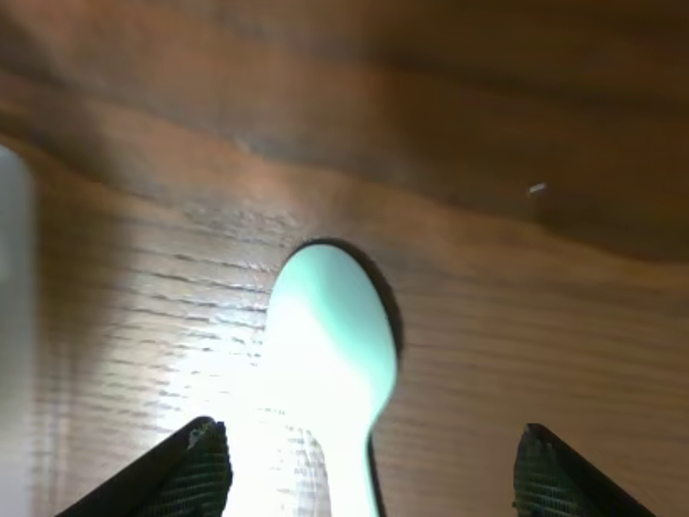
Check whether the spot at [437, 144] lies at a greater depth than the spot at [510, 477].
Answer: No
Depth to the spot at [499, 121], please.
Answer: 132mm
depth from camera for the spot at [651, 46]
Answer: 127mm
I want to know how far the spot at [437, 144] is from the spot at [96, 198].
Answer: 86mm
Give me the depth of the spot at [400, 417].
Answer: 155mm
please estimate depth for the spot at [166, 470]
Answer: 72mm
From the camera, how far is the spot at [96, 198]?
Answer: 138mm
